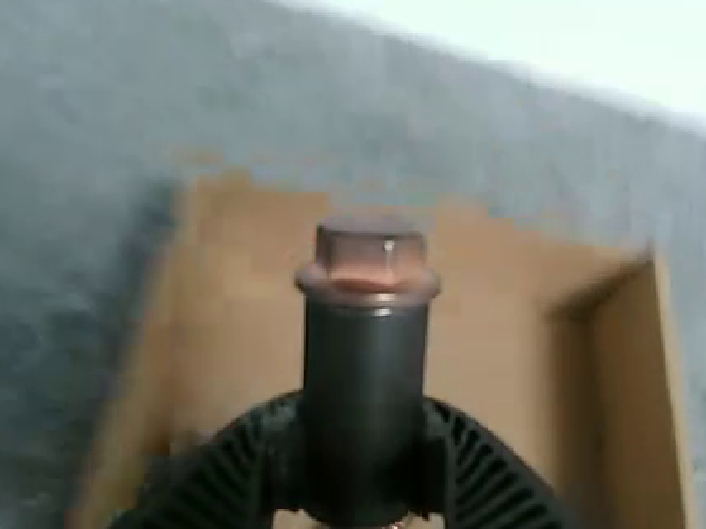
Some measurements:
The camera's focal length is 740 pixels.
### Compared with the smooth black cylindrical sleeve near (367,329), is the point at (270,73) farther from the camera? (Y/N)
Y

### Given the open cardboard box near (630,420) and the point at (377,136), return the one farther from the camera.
The point at (377,136)

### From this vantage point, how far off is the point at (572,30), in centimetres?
32.2 cm

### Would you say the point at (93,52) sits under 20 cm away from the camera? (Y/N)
N

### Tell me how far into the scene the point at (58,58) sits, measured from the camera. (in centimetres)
32.0 cm

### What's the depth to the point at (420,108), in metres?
0.329 m

